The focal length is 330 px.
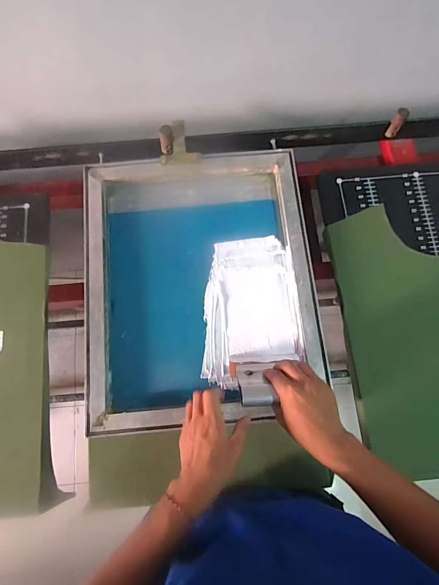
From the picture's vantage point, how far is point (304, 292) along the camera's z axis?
0.608 metres

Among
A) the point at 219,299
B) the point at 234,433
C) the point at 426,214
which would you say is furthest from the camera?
the point at 426,214

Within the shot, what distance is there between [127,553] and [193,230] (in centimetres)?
52.2

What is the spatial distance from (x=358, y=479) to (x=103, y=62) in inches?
33.04

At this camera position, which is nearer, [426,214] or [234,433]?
[234,433]

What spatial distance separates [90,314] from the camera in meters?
0.577

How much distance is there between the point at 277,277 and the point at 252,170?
0.732ft

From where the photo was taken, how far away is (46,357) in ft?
1.928

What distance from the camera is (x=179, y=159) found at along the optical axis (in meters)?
0.674

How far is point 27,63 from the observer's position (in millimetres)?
660

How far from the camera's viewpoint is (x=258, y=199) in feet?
2.256

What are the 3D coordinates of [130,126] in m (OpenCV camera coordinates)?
(-0.213, -0.387, 0.808)

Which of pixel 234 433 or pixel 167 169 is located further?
pixel 167 169

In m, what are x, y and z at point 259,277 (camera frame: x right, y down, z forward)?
(0.074, -0.025, 0.641)

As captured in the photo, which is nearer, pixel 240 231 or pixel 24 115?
pixel 240 231

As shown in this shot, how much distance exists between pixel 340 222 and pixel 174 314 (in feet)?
1.228

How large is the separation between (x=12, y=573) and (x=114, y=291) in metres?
1.295

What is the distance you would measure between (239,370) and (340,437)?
17.9 cm

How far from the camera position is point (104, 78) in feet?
2.319

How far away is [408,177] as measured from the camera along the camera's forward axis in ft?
2.352

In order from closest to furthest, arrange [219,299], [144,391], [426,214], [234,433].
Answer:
[234,433] → [144,391] → [219,299] → [426,214]

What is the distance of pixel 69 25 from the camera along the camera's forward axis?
0.619 meters

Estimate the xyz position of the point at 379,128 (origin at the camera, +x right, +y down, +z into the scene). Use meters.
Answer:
(0.320, -0.327, 0.722)
